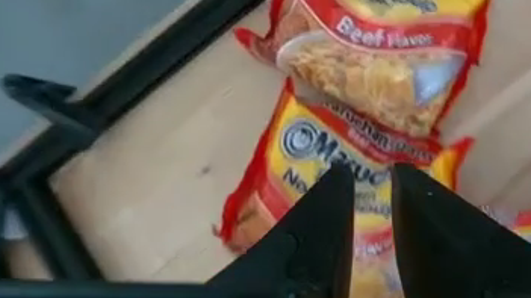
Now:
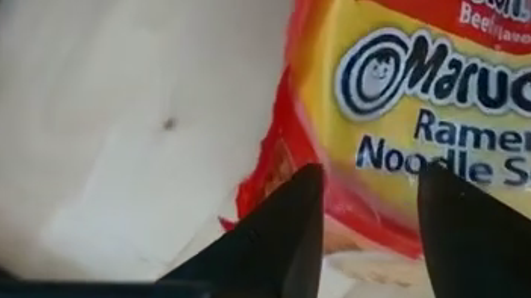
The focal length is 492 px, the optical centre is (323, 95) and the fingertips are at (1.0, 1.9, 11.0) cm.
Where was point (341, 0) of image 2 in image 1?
[292, 102]
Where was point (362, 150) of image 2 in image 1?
[286, 174]
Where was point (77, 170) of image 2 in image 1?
[150, 185]
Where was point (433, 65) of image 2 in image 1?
[330, 148]
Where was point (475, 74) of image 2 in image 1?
[354, 165]
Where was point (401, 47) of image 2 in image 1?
[313, 131]
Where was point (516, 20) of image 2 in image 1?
[381, 148]
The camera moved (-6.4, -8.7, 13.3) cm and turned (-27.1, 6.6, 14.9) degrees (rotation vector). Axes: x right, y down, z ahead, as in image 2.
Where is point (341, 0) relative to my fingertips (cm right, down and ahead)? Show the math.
In image 1: (292, 102)
Lens distortion: small
Without the rotation = (292, 102) rotated by (27.1, -6.6, -14.9) degrees = (197, -130)
Disparity in x = 197 - 341 = -144 px
Pixels from centre = 197 - 323 = -126 px
Depth = (focal length * move right - pixels from centre * move ahead) / disparity = (492 * (-6.4) - (-126) * 13.3) / (-144) = (-3148.8 - (-1675.8)) / (-144) = -1473 / (-144) = 10.2 cm
Right of the camera = (x - centre x) * depth / focal length = (341 - 323) * 10.2 / 492 = 0.4 cm
Down from the camera = (y - centre y) * depth / focal length = (0 - 95) * 10.2 / 492 = -2.0 cm
From the fingertips = (right, down, depth) - fingertips = (0.4, -2.0, 10.2) - (1.0, 1.9, 11.0) = (-0.6, -3.9, -0.8) cm
Is that point where the fingertips would close? no
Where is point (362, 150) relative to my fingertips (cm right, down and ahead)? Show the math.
In image 1: (286, 174)
Lens distortion: small
Without the rotation = (286, 174) rotated by (27.1, -6.6, -14.9) degrees = (217, -47)
Disparity in y = -47 - 150 = -197 px
Pixels from centre = -47 - 95 = -142 px
Depth = (focal length * move down - pixels from centre * move ahead) / disparity = (492 * (-8.7) - (-142) * 13.3) / (-197) = (-4280.4 - (-1888.6)) / (-197) = -2391.8 / (-197) = 12.1 cm
Right of the camera = (x - centre x) * depth / focal length = (362 - 323) * 12.1 / 492 = 1.0 cm
Down from the camera = (y - centre y) * depth / focal length = (150 - 95) * 12.1 / 492 = 1.4 cm
From the fingertips = (right, down, depth) - fingertips = (1.0, 1.4, 12.1) - (1.0, 1.9, 11.0) = (0.0, -0.5, 1.1) cm
Is that point where the fingertips would close? maybe
